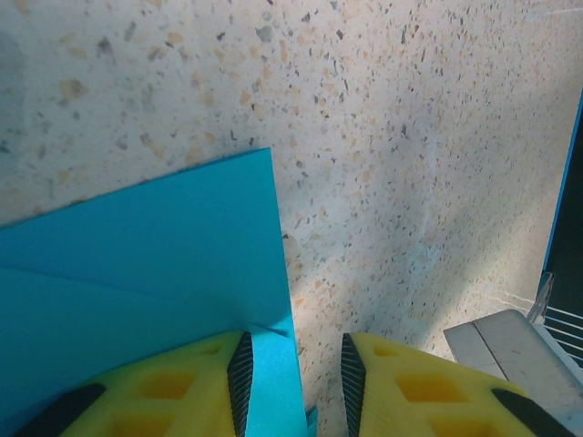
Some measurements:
Input: Of the spot at pixel (393, 66) and the spot at pixel (471, 67), which sits deeper in the scene?
Output: The spot at pixel (471, 67).
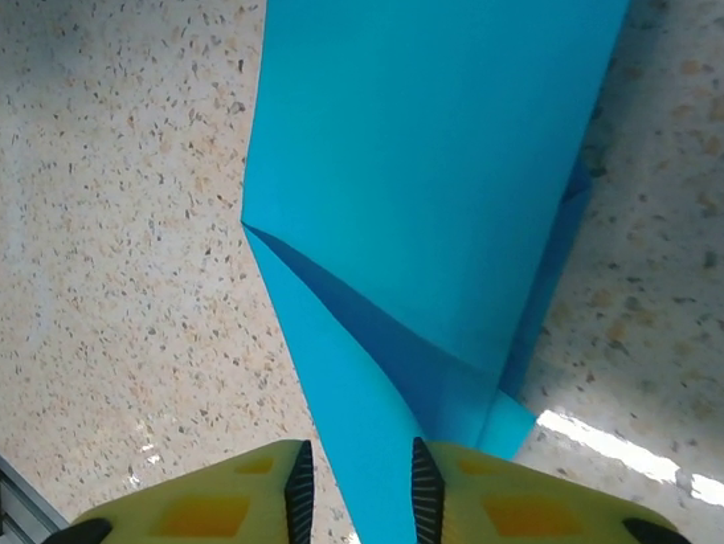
Input: Of the spot at pixel (203, 70) and the spot at pixel (454, 410), which sits deeper in the scene?
Output: The spot at pixel (203, 70).
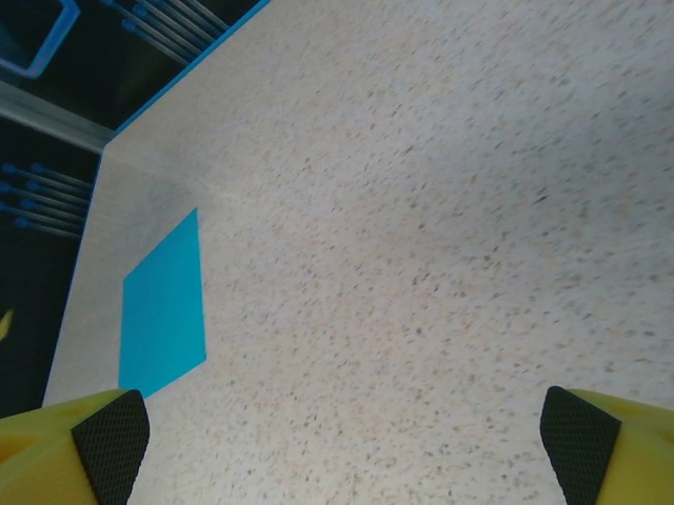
Input: Of the spot at pixel (85, 57) and the spot at pixel (204, 138), which sits deeper in the scene?
Output: The spot at pixel (85, 57).
